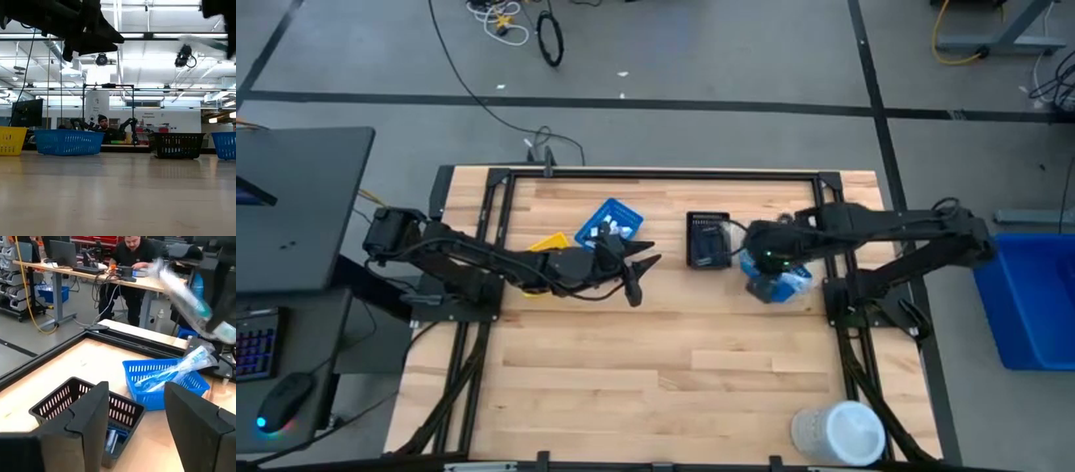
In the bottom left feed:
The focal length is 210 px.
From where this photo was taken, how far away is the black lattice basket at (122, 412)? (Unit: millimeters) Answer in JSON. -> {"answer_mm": 372}
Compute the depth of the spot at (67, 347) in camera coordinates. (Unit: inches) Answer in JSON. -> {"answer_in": 23.5}
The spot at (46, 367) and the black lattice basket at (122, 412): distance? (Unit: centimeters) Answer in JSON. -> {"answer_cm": 24.0}
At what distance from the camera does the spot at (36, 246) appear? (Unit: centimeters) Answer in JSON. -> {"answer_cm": 229.9}
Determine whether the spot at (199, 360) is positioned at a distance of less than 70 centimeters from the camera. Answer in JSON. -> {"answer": true}
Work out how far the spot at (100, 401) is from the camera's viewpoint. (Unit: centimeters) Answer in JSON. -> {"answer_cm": 8.3}
